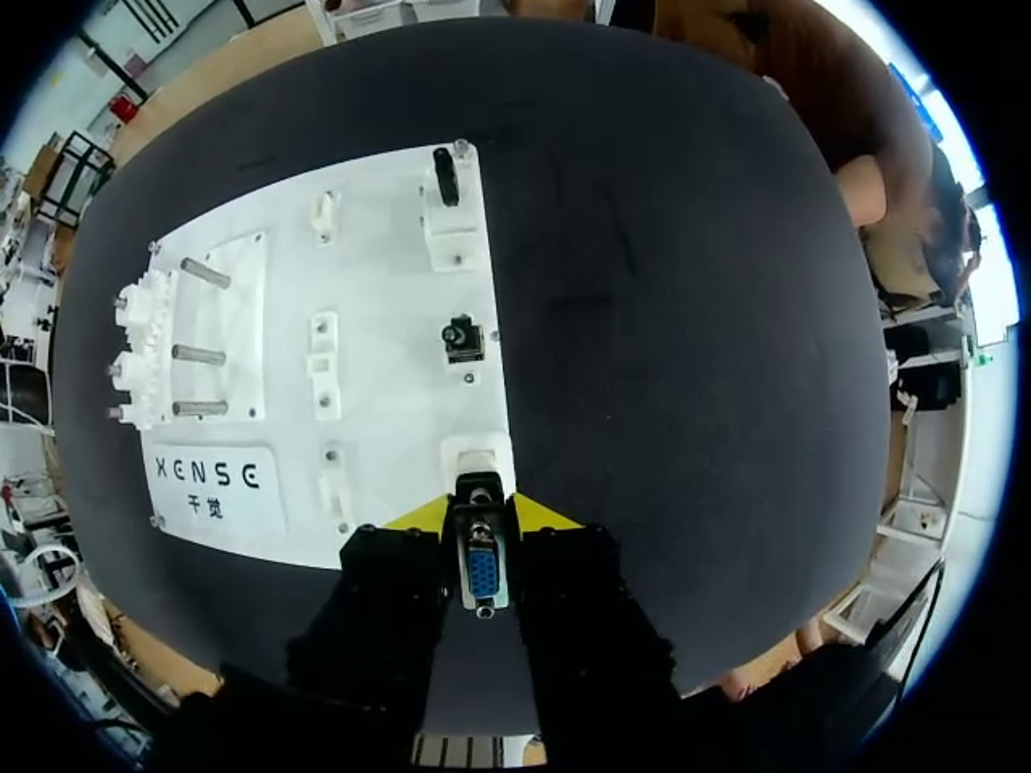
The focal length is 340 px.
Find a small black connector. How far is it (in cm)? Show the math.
Location: (464, 340)
Opposite edges: (457, 315), (468, 361)
Apparent size = √((468 − 457)² + (361 − 315)²) = 47 px
Physical size ≈ 2.1 cm
Depth = focal length × physical size ÷ apparent size = 340 × 2.1 ÷ 47 = 15.2 cm
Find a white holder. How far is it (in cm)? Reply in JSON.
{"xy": [450, 234], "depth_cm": 15.5}
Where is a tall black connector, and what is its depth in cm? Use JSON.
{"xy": [443, 176], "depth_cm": 13.3}
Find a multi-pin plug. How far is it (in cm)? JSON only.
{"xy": [480, 566], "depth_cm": 9.3}
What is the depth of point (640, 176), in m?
0.191
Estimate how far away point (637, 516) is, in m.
0.177
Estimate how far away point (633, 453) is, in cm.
17.9
